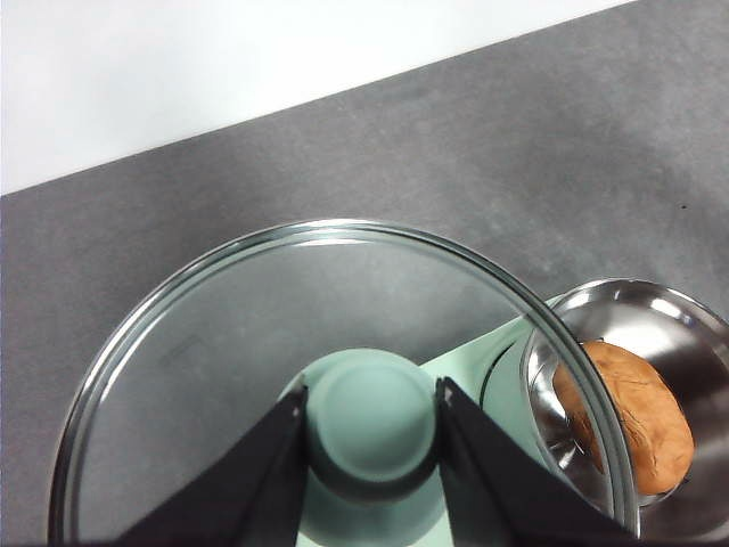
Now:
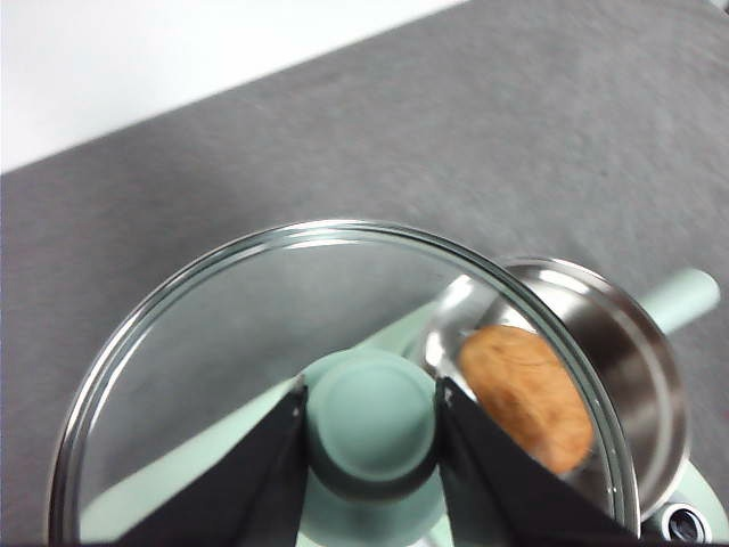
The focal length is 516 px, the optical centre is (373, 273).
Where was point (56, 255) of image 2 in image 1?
[160, 242]
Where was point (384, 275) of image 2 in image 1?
[468, 287]
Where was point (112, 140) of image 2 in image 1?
[214, 138]
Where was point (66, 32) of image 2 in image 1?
[195, 33]
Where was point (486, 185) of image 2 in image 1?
[568, 208]
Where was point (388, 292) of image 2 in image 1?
[471, 304]
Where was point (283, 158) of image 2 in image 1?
[372, 167]
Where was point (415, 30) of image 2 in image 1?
[502, 52]
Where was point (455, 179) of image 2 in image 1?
[537, 200]
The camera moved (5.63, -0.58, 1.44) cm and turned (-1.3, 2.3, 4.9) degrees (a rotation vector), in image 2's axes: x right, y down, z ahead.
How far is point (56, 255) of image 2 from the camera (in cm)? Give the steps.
In image 1: (160, 242)
Lens distortion: small
Without the rotation = (160, 242) rotated by (1.3, -2.3, -4.9) degrees = (133, 249)
Disparity in x = 133 - 56 = 77 px
Pixels from centre = 133 - 373 = -240 px
Depth = (focal length * move right - pixels from centre * move ahead) / disparity = (516 * 5.63 - (-240) * 1.44) / 77 = (2905.08 - (-345.6)) / 77 = 3250.68 / 77 = 42.2 cm
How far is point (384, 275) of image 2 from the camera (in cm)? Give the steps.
In image 1: (468, 287)
Lens distortion: small
Without the rotation = (468, 287) rotated by (1.3, -2.3, -4.9) degrees = (447, 268)
Disparity in x = 447 - 384 = 63 px
Pixels from centre = 447 - 373 = 74 px
Depth = (focal length * move right - pixels from centre * move ahead) / disparity = (516 * 5.63 - 74 * 1.44) / 63 = (2905.08 - 106.56) / 63 = 2798.52 / 63 = 44.4 cm
